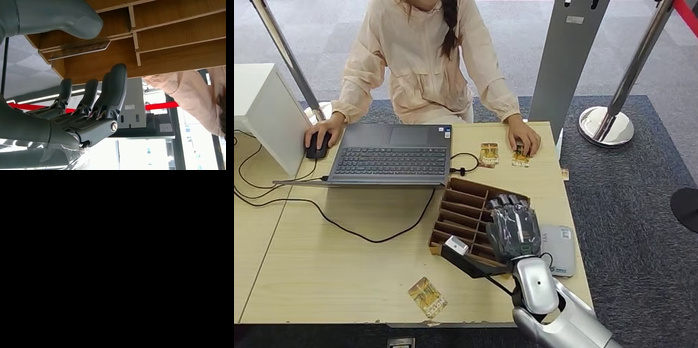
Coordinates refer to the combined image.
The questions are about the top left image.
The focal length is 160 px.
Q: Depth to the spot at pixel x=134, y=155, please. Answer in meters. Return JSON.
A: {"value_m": 3.771}
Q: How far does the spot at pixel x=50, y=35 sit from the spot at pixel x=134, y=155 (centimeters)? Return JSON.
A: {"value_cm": 402.9}
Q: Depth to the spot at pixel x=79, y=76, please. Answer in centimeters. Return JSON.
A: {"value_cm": 20.1}
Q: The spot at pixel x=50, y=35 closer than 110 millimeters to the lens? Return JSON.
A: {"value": false}
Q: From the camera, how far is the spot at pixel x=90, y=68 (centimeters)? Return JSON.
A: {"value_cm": 19.9}
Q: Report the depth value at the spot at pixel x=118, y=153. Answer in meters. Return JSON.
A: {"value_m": 3.886}
